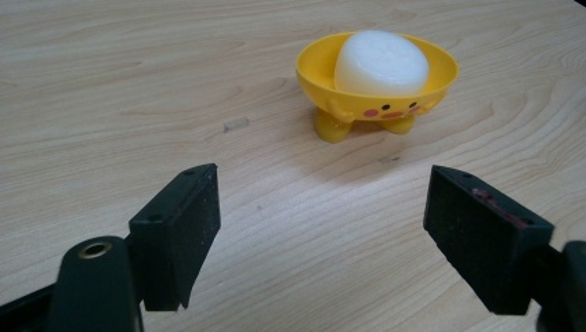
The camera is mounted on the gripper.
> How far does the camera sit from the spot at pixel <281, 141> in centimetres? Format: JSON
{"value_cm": 23.7}
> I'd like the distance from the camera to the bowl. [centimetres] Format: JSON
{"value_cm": 23.5}
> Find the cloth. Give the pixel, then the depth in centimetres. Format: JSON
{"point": null, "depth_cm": null}
